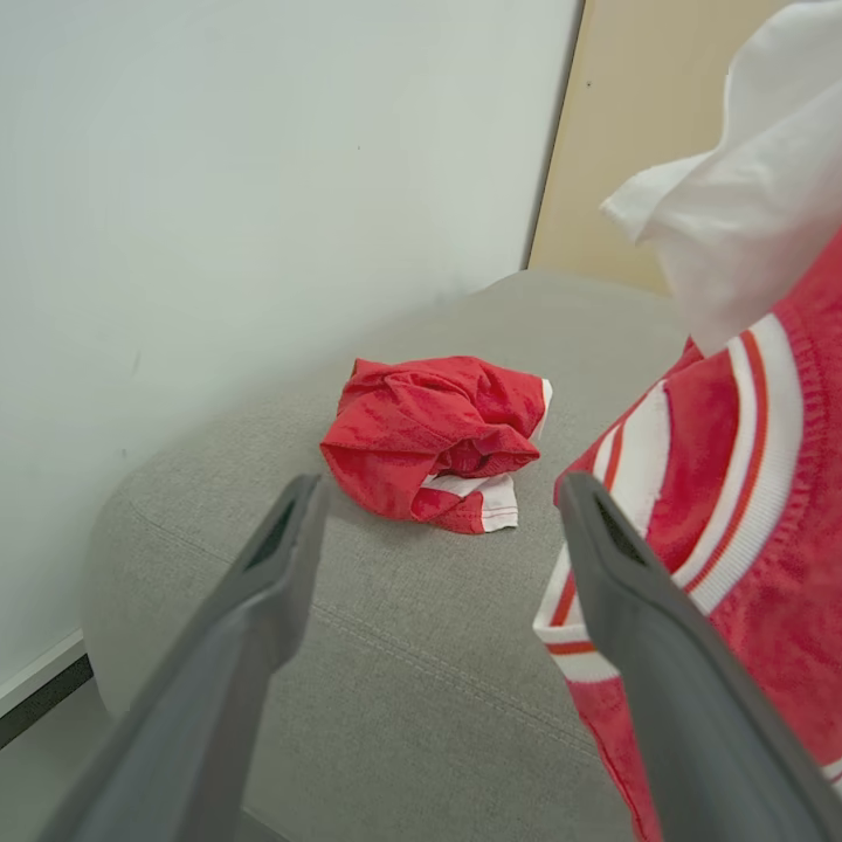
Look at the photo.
> Tell me how wide the clothing at 426,446 is. Answer in centimetres.
about 14.5 centimeters
